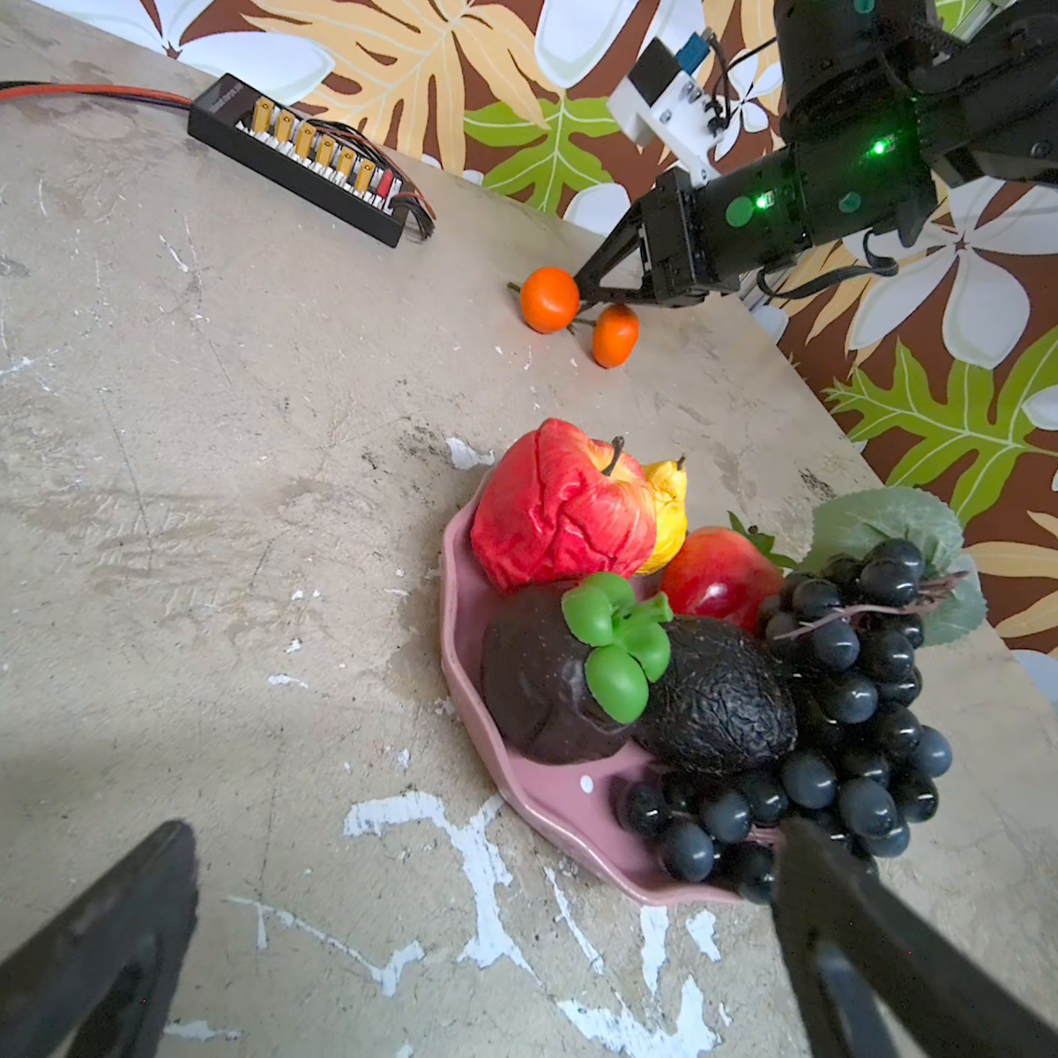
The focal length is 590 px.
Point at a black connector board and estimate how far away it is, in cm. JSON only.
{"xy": [264, 134], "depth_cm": 37.7}
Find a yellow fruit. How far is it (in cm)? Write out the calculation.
Pixel: (675, 519)
Opposite edges: (661, 569), (669, 460)
Size in the image = √((669 - 661)² + (569 - 460)²) = 109 px
Actual size ≈ 4.9 cm
Distance = focal length · actual size / size in the image = 590 · 4.9 / 109 = 26.5 cm
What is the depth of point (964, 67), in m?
0.26
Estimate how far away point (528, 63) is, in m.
0.53
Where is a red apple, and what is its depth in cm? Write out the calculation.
Pixel: (563, 523)
Opposite edges: (476, 512), (651, 490)
Size in the image = √((651 - 476)² + (512 - 490)²) = 176 px
Actual size ≈ 7.1 cm
Distance = focal length · actual size / size in the image = 590 · 7.1 / 176 = 23.8 cm
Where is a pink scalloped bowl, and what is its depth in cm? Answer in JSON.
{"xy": [563, 795], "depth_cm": 22.2}
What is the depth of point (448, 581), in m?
0.23
